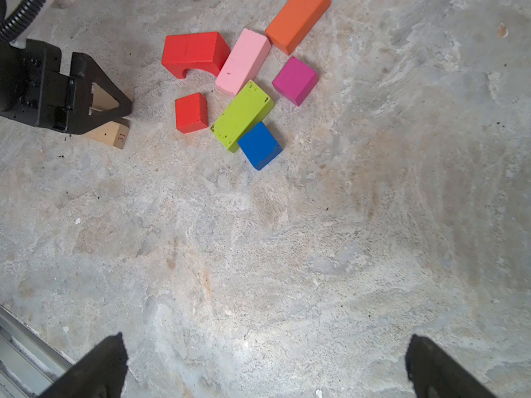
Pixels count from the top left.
how far to the red block at 200,51 from the fingertips
Tell me briefly. -> From the end effector fingertips to the red block at 200,51 it is 0.268 metres.
how far to the blue cube at 260,147 from the fingertips
Tell me briefly. -> From the end effector fingertips to the blue cube at 260,147 it is 0.189 metres.
how far to the magenta cube at 297,77 from the fingertips
Tell me briefly. -> From the end effector fingertips to the magenta cube at 297,77 it is 0.223 metres.
